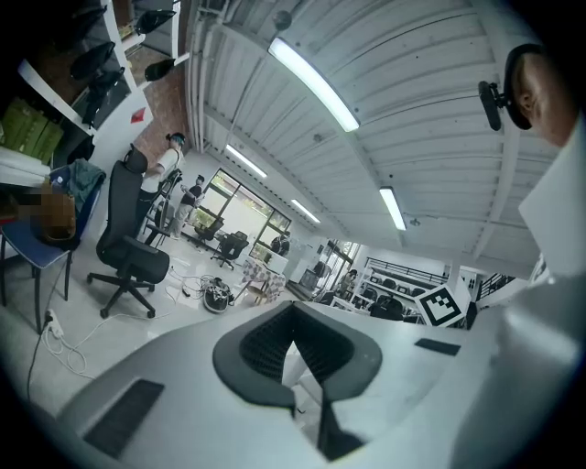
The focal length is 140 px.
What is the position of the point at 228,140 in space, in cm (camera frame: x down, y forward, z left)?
(-239.2, 296.2, 164.3)

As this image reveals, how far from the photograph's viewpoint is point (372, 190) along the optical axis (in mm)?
2515

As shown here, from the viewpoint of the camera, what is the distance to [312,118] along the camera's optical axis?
1745 millimetres

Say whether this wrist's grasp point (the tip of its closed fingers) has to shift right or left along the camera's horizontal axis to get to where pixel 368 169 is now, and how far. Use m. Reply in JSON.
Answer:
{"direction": "right", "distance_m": 1.183}

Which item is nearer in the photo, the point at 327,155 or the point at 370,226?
the point at 327,155

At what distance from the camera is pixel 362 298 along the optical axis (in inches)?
121.33

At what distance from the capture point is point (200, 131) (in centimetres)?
244.9

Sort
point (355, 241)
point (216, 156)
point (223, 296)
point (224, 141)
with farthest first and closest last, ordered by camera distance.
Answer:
1. point (355, 241)
2. point (216, 156)
3. point (224, 141)
4. point (223, 296)

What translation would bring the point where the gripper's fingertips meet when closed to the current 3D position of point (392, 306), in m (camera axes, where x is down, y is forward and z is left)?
(0.810, 1.216, -1.175)

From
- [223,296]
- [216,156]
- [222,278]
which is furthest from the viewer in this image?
[216,156]

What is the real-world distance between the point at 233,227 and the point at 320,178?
333.8 centimetres

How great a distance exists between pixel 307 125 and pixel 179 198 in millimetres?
4025

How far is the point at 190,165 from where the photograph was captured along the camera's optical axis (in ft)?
11.529

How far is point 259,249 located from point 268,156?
3273mm

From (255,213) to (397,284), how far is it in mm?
4902

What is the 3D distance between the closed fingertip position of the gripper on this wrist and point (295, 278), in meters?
5.937

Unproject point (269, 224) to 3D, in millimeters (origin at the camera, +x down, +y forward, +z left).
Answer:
(-344, 5197, 877)

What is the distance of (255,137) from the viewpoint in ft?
8.952

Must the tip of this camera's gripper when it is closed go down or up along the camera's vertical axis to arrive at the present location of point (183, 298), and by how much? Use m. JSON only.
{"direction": "down", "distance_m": 0.709}

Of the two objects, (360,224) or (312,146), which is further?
(360,224)

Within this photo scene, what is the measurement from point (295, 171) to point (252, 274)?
262.8cm

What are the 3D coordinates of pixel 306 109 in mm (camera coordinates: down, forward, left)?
(-1843, 1634, -200)

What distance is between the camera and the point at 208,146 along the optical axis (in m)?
3.602

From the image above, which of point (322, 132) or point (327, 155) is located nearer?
point (322, 132)

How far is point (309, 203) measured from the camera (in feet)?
14.052

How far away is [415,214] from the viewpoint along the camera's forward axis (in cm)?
235.2

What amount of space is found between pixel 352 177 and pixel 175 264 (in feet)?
11.858
